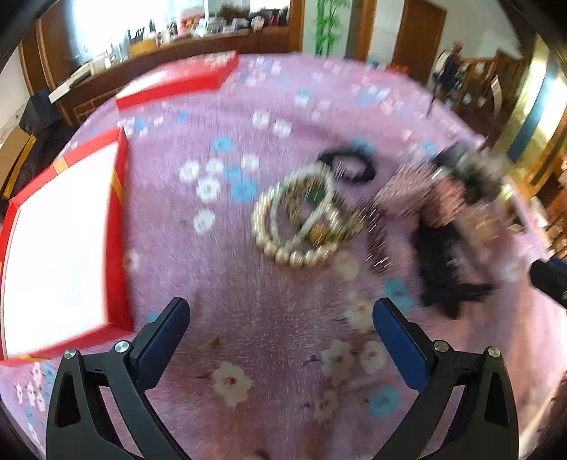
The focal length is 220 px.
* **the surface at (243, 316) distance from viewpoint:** 124 millimetres
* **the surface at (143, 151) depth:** 213 millimetres
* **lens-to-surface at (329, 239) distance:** 147 millimetres
